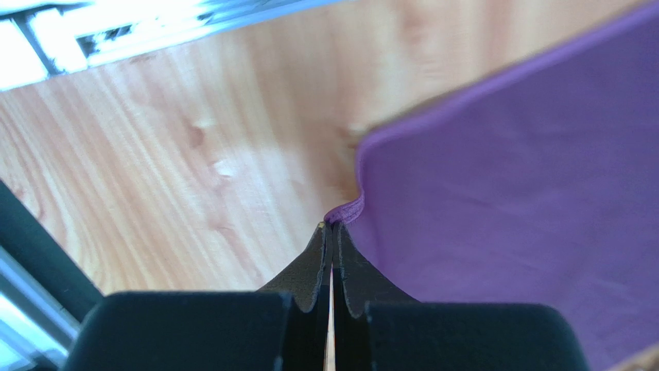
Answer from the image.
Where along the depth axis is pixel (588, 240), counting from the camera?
26.8 cm

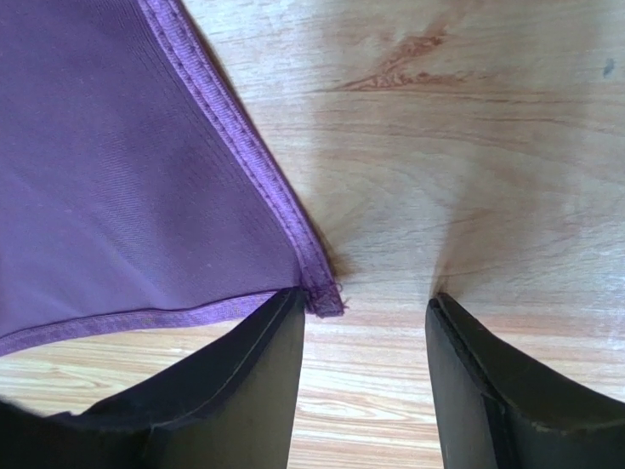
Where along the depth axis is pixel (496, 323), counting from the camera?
14.7 cm

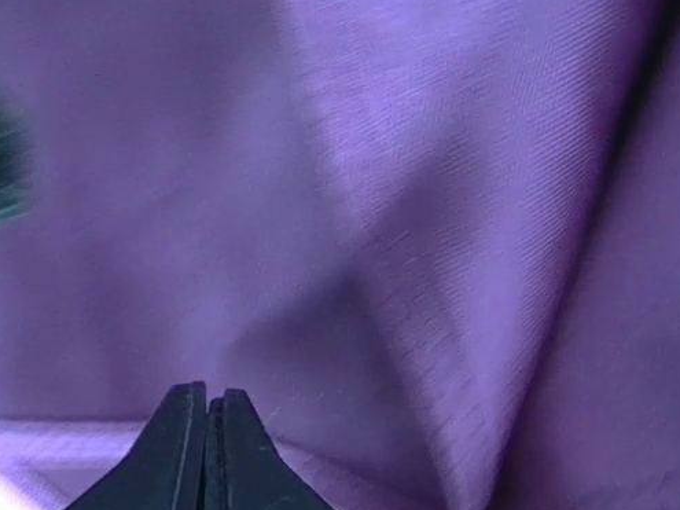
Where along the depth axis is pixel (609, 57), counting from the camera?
12.6 cm

